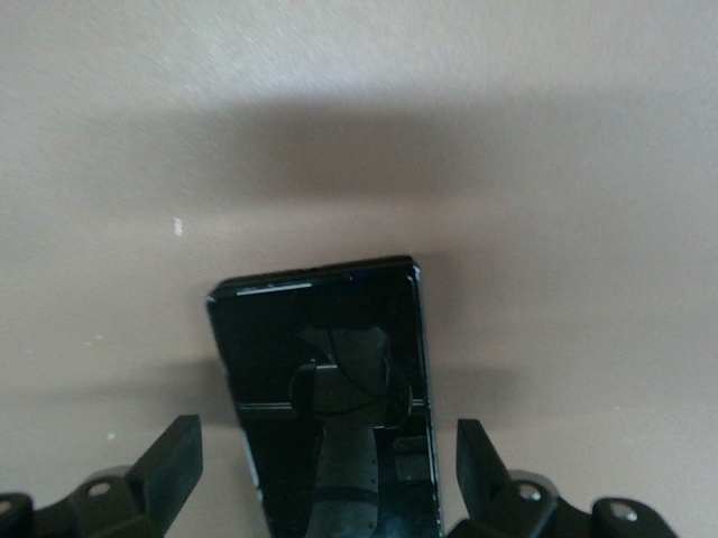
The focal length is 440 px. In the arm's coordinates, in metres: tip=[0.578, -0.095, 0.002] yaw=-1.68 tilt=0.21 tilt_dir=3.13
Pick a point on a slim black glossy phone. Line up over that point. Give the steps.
Slim black glossy phone: pixel (325, 404)
Spot straight below the gripper: (333, 428)
Error right in the picture ≈ -0.003 m
Error up in the picture ≈ 0.014 m
Picture right, in the arm's axes = (cos(yaw), sin(yaw)) = (cos(-1.68), sin(-1.68)) = (-0.109, -0.994)
Picture up, in the arm's axes = (-sin(yaw), cos(yaw)) = (0.994, -0.109)
Move = error right × picture right + error up × picture up = -0.003 × (-0.109, -0.994) + 0.014 × (0.994, -0.109) = (0.014, 0.001) m
Target = tip + move = (0.578, -0.095) + (0.014, 0.001) = (0.592, -0.094) m
Distance to move = √(0.014² + 0.001²) = 0.014 m
Lined up to begin with (within 0.02 m)? 0.014 < 0.02, so yes
